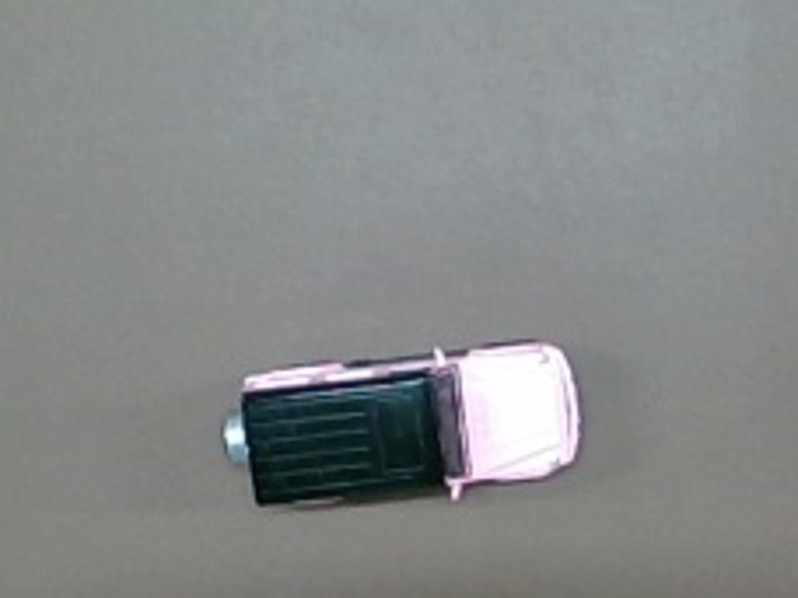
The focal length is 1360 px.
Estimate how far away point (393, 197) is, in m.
0.521
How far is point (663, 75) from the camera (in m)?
0.513
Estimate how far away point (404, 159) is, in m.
0.518
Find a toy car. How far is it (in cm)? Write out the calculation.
Location: (453, 421)
Edges: (225, 449), (577, 410)
Span in the image = sqrt((577 - 225)**2 + (449 - 410)**2) = 354 px
Real span ~ 13.1 cm
Depth = focal length * real span / span in the image = 1360 * 13.1 / 354 = 50.3 cm
